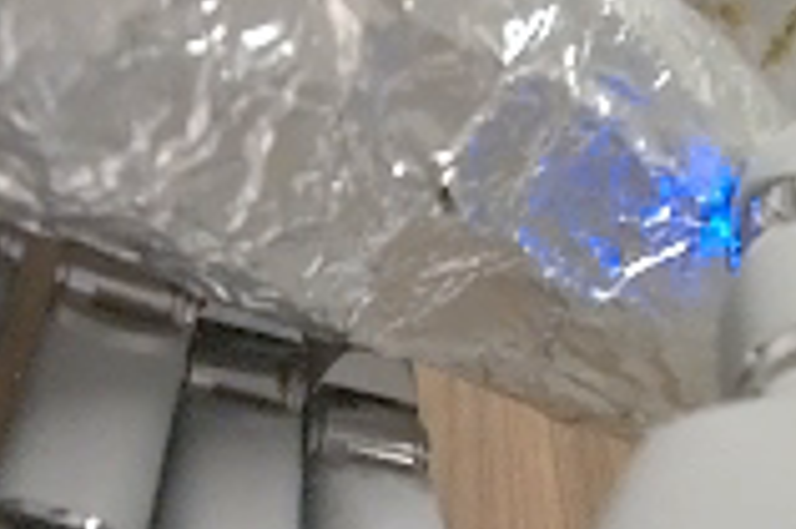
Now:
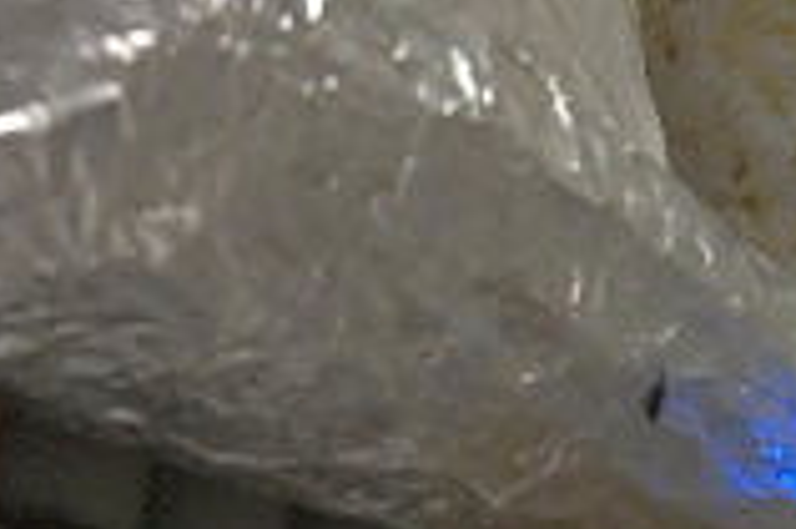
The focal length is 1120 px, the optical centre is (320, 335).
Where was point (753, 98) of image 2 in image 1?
out of view
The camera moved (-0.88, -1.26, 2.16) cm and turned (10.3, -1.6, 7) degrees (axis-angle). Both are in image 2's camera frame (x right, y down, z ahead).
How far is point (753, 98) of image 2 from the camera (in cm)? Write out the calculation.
Match in image 1: out of view, so can't triangulate
Depth by eye ≈ 58.7 cm
